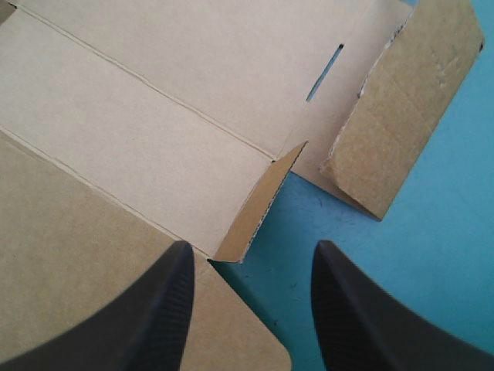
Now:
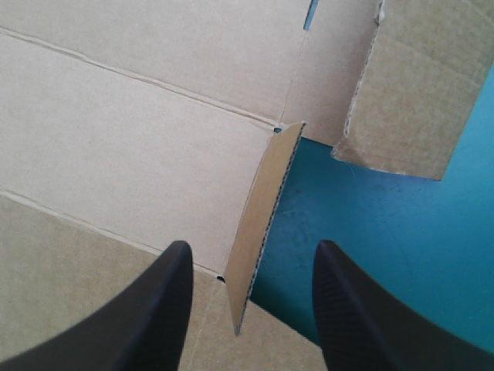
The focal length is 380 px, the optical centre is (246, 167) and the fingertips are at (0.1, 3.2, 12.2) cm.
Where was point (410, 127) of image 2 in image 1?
[367, 169]
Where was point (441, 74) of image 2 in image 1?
[390, 142]
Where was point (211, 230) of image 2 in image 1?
[210, 222]
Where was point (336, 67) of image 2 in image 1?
[323, 129]
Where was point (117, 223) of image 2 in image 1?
[138, 202]
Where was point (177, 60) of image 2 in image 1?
[214, 99]
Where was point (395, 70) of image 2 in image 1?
[364, 128]
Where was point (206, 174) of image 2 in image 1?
[216, 181]
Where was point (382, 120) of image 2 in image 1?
[351, 156]
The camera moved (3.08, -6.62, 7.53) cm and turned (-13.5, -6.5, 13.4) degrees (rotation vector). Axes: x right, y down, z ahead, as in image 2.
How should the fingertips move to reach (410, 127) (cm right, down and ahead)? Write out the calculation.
In image 1: (367, 169)
Lens distortion: small
Corrected for the turn = (367, 169) rotated by (13.5, 6.5, -13.4) degrees = (408, 40)
Parallax in y = 40 - 127 = -87 px
Pixels from centre = 40 - 167 = -127 px
Depth = (focal length * move down - pixels from centre * move ahead) / parallax = (380 * (-6.62) - (-127) * 7.53) / (-87) = (-2515.6 - (-956.31)) / (-87) = -1559.29 / (-87) = 17.9 cm
Right of the camera = (x - centre x) * depth / focal length = (410 - 246) * 17.9 / 380 = 7.7 cm
Down from the camera = (y - centre y) * depth / focal length = (127 - 167) * 17.9 / 380 = -1.9 cm
Offset = (right, down, depth) - fingertips = (7.7, -1.9, 17.9) - (0.1, 3.2, 12.2) = (7.6, -5.1, 5.7) cm
If I closed now, would that point be between the fingertips? no
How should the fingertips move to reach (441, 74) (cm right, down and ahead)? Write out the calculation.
In image 1: (390, 142)
Lens distortion: small
Corrected for the turn = (390, 142) rotated by (13.5, 6.5, -13.4) degrees = (429, 3)
Parallax in y = 3 - 74 = -71 px
Pixels from centre = 3 - 167 = -164 px
Depth = (focal length * move down - pixels from centre * move ahead) / parallax = (380 * (-6.62) - (-164) * 7.53) / (-71) = (-2515.6 - (-1234.92)) / (-71) = -1280.68 / (-71) = 18.0 cm
Right of the camera = (x - centre x) * depth / focal length = (441 - 246) * 18.0 / 380 = 9.2 cm
Down from the camera = (y - centre y) * depth / focal length = (74 - 167) * 18.0 / 380 = -4.4 cm
Offset = (right, down, depth) - fingertips = (9.2, -4.4, 18.0) - (0.1, 3.2, 12.2) = (9.1, -7.6, 5.8) cm
If I closed now, would that point be between the fingertips? no
